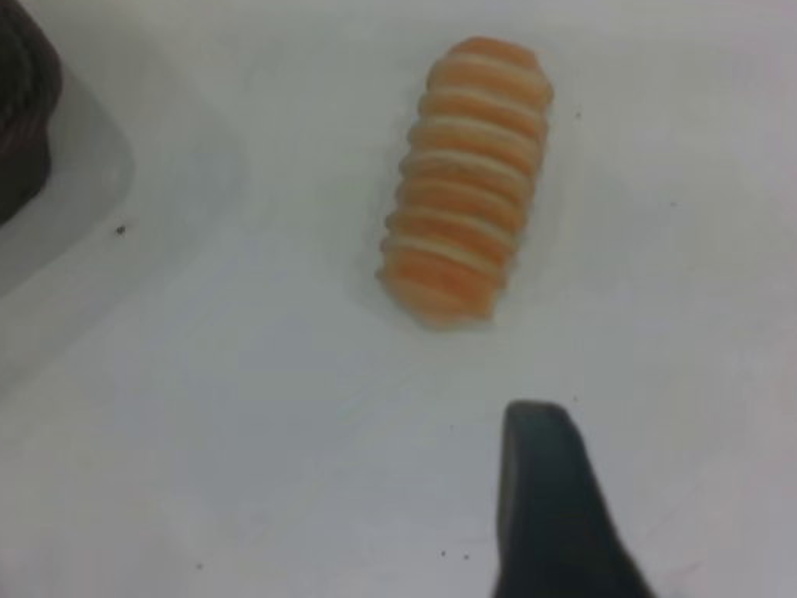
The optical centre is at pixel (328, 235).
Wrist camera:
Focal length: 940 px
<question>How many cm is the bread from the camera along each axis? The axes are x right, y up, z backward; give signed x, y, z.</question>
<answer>6.2, 3.0, -42.0</answer>
